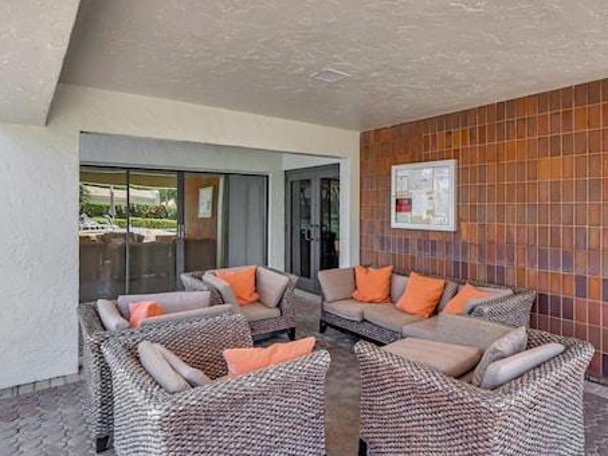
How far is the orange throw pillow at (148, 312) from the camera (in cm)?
291.2
